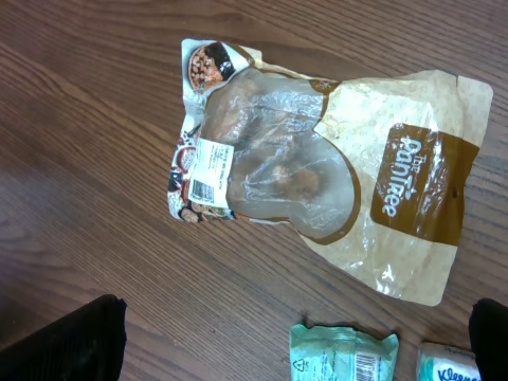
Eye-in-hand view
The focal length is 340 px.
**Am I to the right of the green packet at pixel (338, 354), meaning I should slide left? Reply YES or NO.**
NO.

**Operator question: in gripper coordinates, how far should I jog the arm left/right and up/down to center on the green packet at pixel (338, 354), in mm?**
Right 23 millimeters, down 140 millimeters.

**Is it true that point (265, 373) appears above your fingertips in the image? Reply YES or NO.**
NO.

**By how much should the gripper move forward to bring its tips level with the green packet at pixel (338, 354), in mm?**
104 millimeters.

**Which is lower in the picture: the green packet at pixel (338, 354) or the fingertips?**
The green packet at pixel (338, 354).

